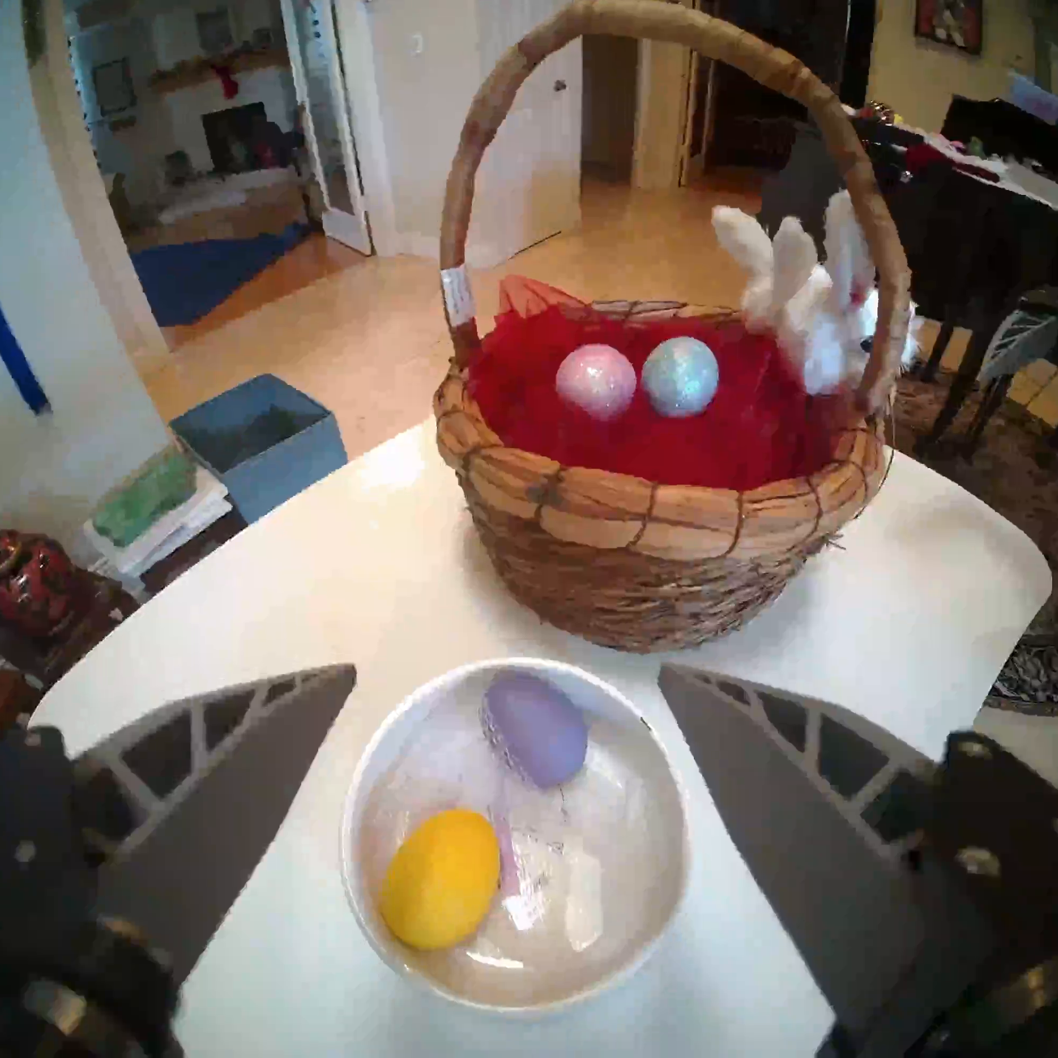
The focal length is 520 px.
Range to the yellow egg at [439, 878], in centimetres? Roughly 17.8 cm.
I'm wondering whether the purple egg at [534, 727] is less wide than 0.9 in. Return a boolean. False
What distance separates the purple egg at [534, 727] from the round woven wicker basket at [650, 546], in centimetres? Roughly 9.1 cm.
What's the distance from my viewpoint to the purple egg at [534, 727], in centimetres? Roughly 21.7 cm.
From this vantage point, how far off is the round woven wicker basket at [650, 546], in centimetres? Roughly 20.8 cm.
